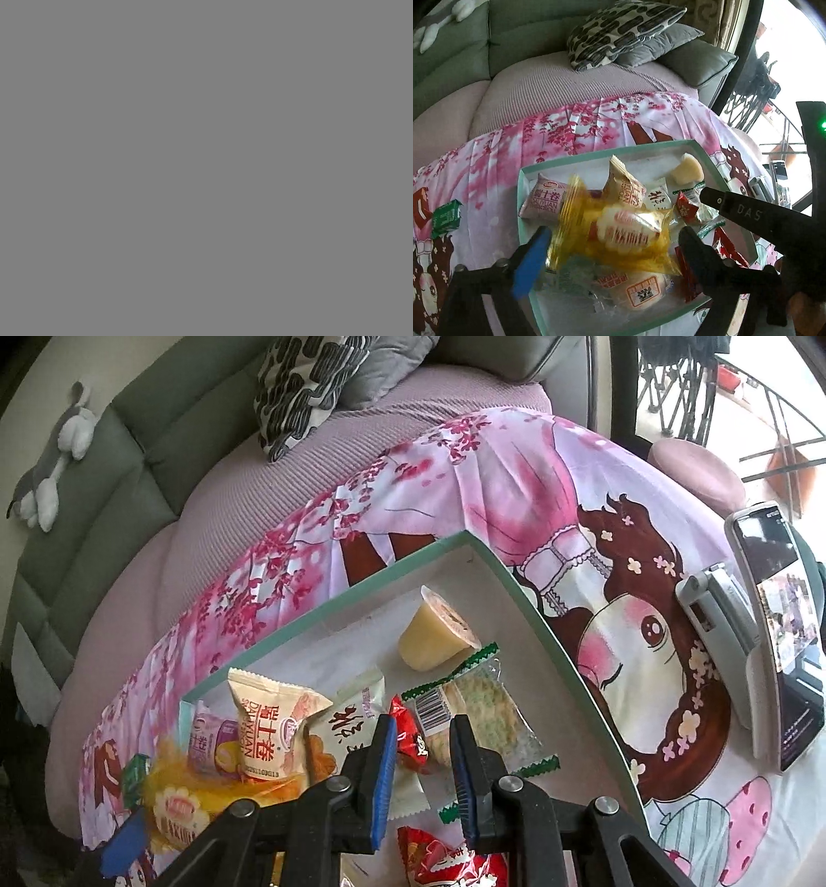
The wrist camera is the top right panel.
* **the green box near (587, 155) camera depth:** 24 cm
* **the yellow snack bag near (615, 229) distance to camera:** 11 cm
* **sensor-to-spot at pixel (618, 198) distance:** 17 cm
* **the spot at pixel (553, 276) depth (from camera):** 13 cm
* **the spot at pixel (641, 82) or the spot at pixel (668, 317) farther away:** the spot at pixel (641, 82)
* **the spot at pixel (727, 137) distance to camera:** 35 cm
